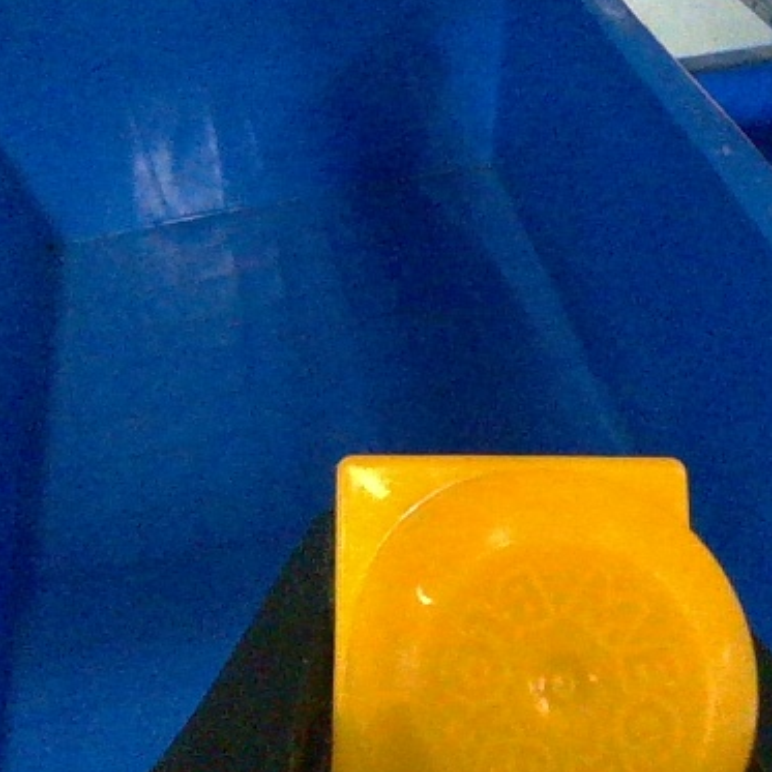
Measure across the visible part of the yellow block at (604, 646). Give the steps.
Physical size ~ 3.2 cm
Edges: (336, 646), (750, 646)
Size in the image = 750 - 336 = 414 px
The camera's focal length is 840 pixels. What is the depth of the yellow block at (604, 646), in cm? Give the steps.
Distance from the camera = focal length * physical size / size in the image = 840 * 3.2 / 414 = 6.5 cm
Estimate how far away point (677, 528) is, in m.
0.068
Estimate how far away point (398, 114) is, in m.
0.534
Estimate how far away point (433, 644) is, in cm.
6.5
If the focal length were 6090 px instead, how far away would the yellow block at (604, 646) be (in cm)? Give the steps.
Distance from the camera = focal length * physical size / size in the image = 6090 * 3.2 / 414 = 47.1 cm
